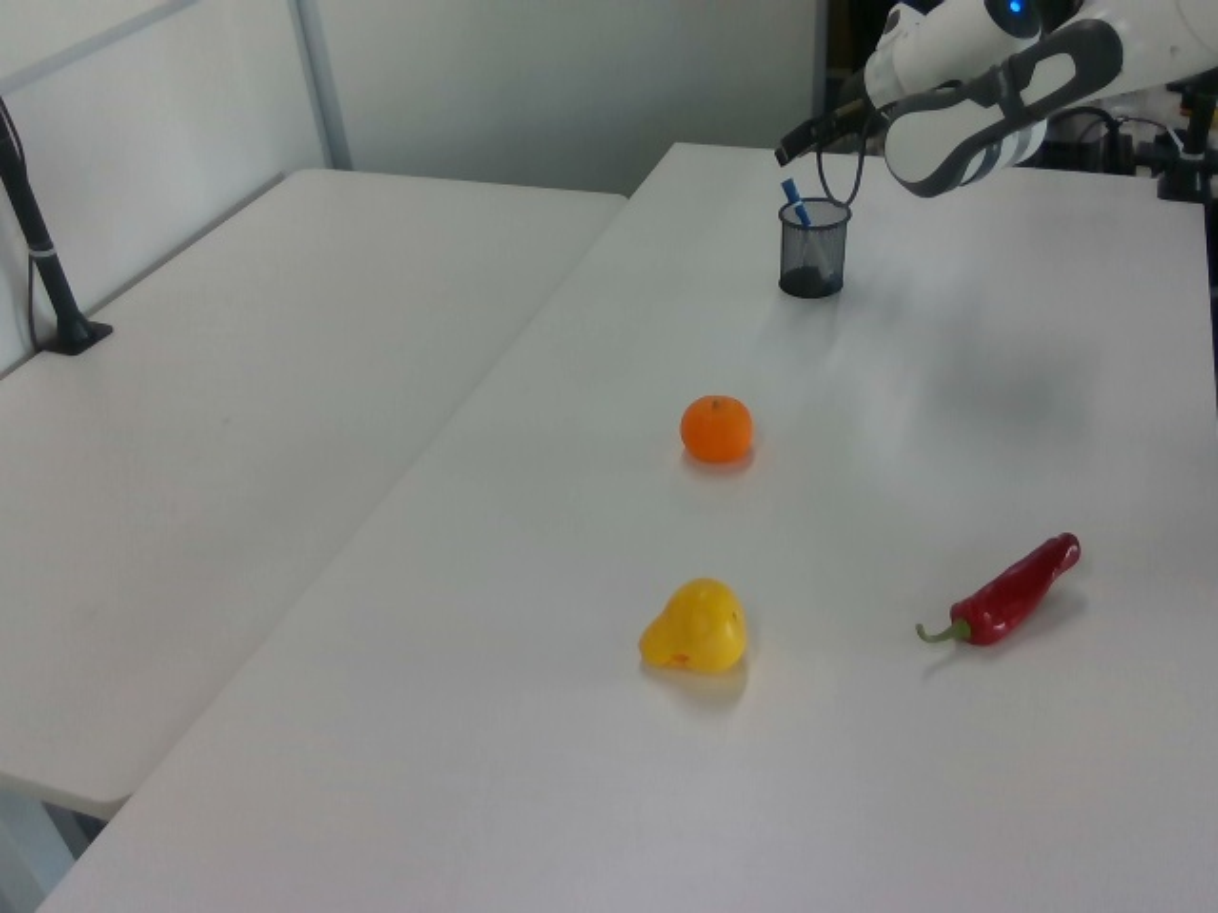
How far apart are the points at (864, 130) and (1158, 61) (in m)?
0.376
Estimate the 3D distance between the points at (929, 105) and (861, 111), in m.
0.183
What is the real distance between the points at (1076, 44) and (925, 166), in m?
0.178
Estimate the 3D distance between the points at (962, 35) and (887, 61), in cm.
10.3
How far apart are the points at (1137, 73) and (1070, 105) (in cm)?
5.9
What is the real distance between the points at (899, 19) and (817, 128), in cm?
14.1
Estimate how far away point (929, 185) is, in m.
1.142
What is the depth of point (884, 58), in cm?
123.4
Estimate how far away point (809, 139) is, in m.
1.324
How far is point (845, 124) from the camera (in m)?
1.314
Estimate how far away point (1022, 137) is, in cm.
115.9
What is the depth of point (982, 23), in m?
1.118
